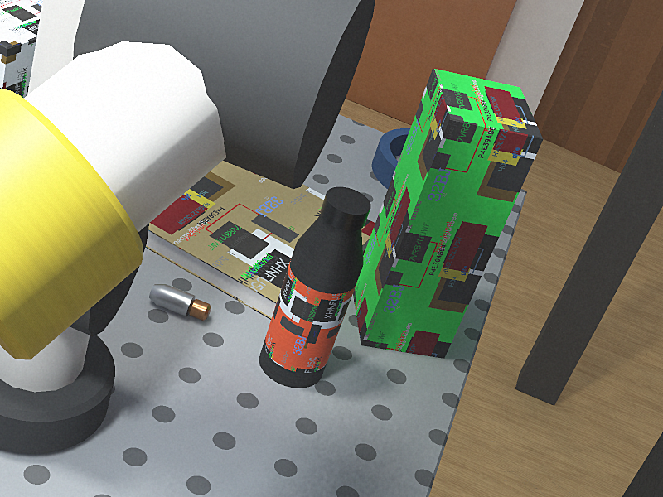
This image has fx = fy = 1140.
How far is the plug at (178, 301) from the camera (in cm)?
81.4
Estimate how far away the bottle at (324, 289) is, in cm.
74.9
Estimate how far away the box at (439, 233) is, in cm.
83.7
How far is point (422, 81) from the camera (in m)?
3.056
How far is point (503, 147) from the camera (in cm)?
74.7
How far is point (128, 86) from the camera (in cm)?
35.4
